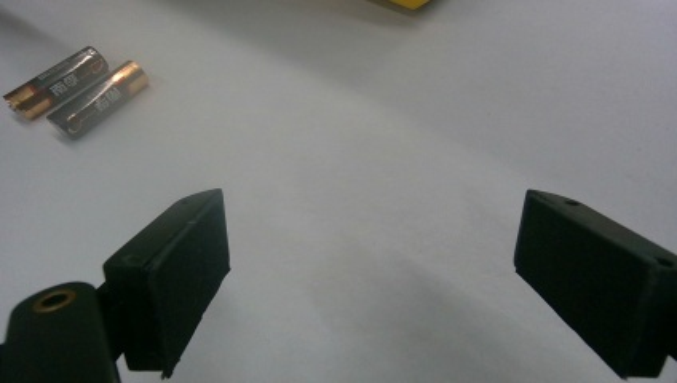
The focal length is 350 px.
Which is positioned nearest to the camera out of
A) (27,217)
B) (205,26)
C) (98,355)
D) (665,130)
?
(98,355)

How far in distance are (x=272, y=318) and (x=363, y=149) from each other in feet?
0.271

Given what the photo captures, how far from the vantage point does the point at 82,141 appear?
0.538ft

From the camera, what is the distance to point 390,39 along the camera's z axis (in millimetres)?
204

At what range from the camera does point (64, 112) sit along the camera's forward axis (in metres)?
0.161

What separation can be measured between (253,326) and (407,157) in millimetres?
95

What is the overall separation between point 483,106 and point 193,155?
14.3 centimetres

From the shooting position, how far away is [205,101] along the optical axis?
17.8 cm

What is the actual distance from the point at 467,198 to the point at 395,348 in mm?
68

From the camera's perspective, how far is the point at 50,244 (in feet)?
0.447

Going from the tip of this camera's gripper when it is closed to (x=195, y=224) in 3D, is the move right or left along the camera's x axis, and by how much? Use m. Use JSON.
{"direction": "left", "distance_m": 0.040}

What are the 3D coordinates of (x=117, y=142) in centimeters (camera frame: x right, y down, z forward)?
(-10.4, -2.4, 16.4)

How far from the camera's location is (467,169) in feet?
0.504

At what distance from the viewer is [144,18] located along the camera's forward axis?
0.218 meters

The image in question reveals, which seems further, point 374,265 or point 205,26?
point 205,26

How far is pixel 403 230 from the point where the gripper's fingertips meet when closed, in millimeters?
32

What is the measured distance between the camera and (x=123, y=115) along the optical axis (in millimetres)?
172

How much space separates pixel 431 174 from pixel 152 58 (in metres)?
0.169

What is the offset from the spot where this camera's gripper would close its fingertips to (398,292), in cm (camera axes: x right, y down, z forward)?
(1.3, 2.8, 1.3)

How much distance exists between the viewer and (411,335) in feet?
0.387

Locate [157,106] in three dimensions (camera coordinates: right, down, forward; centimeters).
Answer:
(-9.2, -4.4, 17.6)

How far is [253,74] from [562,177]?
0.161 metres

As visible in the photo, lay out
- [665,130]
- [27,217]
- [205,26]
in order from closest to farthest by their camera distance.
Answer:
[27,217] < [665,130] < [205,26]

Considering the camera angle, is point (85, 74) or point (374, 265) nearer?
point (374, 265)

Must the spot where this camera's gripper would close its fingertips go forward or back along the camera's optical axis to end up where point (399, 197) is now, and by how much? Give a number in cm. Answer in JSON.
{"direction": "forward", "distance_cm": 3.4}

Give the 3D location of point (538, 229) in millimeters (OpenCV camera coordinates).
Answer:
(50, 9, 85)

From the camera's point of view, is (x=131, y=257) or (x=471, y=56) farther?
(x=471, y=56)
